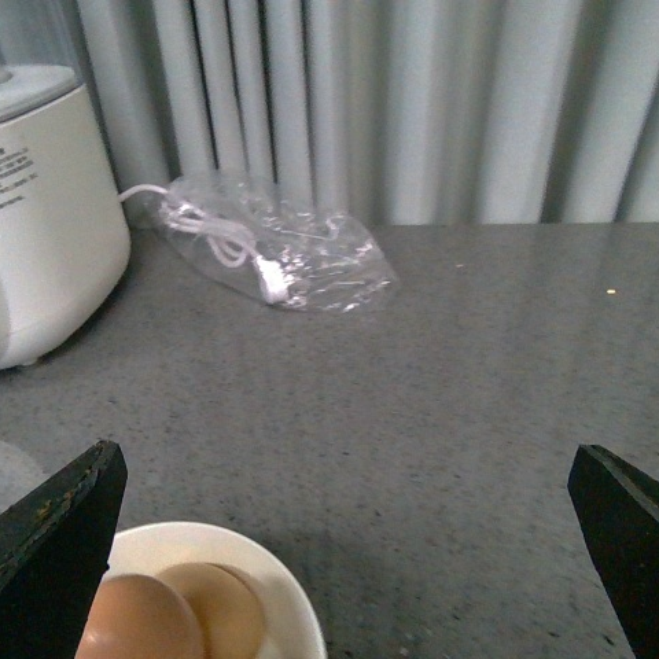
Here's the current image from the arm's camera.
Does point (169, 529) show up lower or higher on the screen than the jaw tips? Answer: Point (169, 529) is lower in the picture.
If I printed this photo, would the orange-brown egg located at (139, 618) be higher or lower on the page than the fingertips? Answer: In the photo, the orange-brown egg located at (139, 618) appears lower than the fingertips.
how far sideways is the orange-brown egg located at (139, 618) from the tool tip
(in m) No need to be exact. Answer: I'd say 0.05 meters to the left.
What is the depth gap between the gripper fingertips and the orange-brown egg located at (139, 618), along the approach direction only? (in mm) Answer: Something like 17 millimeters.
